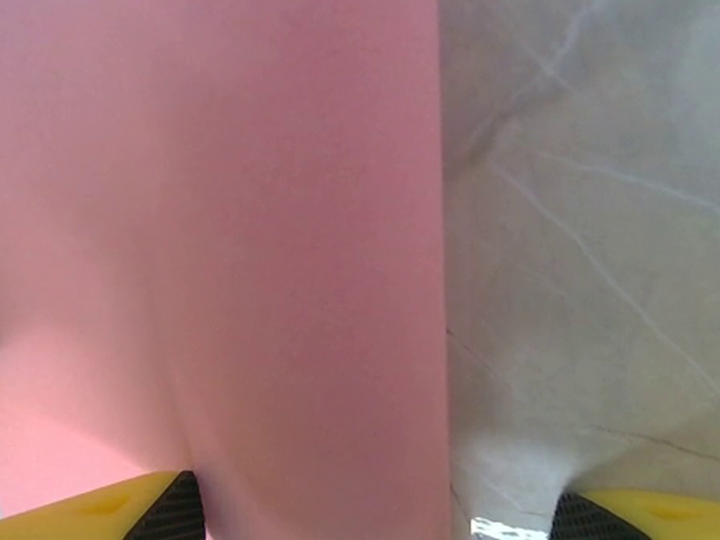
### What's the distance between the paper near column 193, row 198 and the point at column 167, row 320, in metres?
0.017

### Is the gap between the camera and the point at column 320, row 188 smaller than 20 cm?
yes

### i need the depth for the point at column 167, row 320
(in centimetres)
7.6

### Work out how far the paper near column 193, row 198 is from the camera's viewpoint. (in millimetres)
68

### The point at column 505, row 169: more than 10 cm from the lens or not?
no

